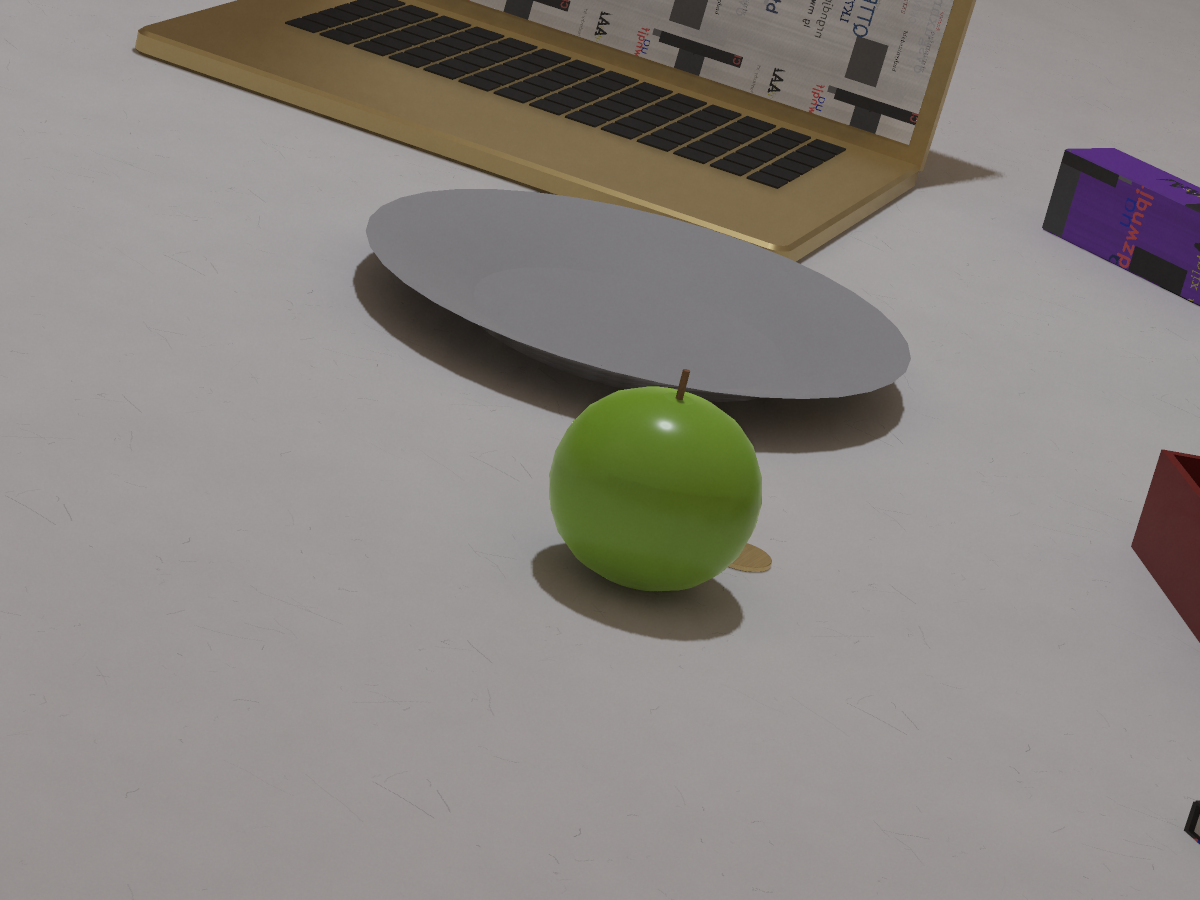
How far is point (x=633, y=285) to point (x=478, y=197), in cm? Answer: 8 centimetres.
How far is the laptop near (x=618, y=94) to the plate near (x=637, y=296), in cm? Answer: 30 centimetres.
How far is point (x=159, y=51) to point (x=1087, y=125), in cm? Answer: 59 centimetres.
